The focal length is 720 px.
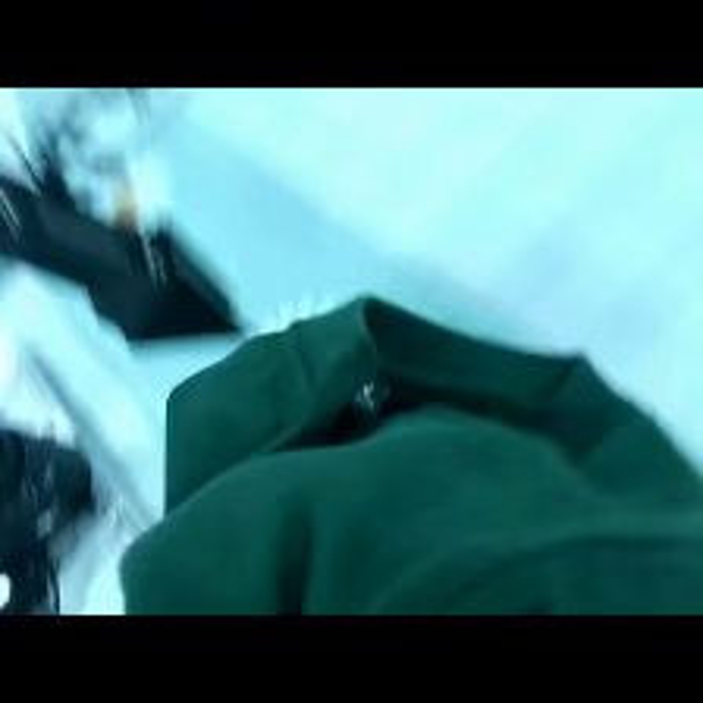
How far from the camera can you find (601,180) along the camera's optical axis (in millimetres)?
525

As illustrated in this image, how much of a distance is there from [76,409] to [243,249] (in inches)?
8.80

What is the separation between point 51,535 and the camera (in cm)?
61.7

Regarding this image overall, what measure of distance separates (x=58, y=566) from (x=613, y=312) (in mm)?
488

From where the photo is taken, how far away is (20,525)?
1.976ft

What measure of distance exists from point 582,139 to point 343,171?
7.98 inches

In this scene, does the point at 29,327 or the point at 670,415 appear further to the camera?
the point at 29,327

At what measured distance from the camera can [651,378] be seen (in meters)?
0.459

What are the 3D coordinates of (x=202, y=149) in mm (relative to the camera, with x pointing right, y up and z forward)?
(-107, 251, 747)

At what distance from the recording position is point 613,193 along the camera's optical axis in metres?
0.517

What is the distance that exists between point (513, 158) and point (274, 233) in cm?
21.7

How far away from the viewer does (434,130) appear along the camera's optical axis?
2.026ft

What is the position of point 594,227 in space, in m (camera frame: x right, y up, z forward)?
(0.206, 0.116, 0.514)

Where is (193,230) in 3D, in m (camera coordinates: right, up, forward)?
(-0.111, 0.159, 0.714)

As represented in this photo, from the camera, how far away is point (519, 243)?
539 mm

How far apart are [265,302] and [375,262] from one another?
0.347 ft

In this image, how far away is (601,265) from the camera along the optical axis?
502 mm

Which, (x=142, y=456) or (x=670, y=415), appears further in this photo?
(x=142, y=456)

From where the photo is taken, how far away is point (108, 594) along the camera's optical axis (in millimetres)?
616

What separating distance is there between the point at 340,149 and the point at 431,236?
0.473 feet

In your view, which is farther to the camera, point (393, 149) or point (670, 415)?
point (393, 149)
